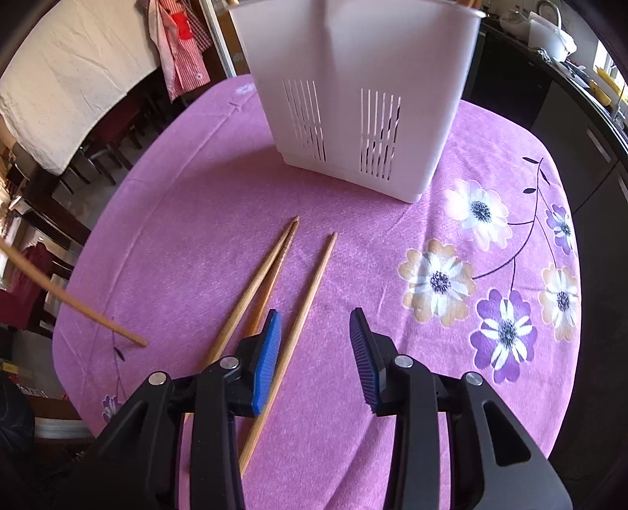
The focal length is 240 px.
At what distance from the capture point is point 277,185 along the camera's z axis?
0.211 metres

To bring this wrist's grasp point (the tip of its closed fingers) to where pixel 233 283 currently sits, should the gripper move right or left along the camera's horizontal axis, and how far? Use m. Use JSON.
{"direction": "left", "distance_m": 0.060}

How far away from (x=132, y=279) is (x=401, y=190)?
0.262 meters

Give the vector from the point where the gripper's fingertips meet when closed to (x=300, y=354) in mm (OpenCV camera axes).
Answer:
(-9, 26, 22)

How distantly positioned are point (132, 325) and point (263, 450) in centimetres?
15.8

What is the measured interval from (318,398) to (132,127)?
1.902m

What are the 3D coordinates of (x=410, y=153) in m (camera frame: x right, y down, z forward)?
(0.064, -0.068, 0.138)

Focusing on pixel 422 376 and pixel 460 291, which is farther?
pixel 460 291

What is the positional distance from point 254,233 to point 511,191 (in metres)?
0.257

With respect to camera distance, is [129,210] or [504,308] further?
[129,210]

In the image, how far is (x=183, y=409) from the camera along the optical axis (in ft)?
0.198

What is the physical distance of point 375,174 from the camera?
0.173 metres

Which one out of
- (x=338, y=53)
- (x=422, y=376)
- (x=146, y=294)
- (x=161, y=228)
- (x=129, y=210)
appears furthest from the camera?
(x=129, y=210)

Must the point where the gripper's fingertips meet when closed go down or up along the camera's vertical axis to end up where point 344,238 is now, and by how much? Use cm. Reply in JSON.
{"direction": "up", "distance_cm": 5.2}

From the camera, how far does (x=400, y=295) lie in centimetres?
15.7

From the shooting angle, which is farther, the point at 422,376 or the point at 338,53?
the point at 338,53

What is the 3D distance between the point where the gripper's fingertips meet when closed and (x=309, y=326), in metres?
0.030

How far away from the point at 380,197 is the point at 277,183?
0.092m

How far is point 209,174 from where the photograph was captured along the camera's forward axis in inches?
9.13

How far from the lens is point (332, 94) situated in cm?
12.2

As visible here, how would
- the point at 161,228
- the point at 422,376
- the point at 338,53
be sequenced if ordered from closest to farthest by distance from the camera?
the point at 422,376, the point at 338,53, the point at 161,228

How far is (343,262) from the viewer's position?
0.568 feet

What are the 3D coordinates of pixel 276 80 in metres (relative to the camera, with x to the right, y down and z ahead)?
(-0.024, -0.119, 0.128)

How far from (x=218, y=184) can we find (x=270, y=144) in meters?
0.070

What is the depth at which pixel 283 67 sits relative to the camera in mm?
115

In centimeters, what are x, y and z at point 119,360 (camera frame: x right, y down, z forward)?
(-18.4, 9.7, 16.0)

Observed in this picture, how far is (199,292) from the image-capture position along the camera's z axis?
7.00 inches
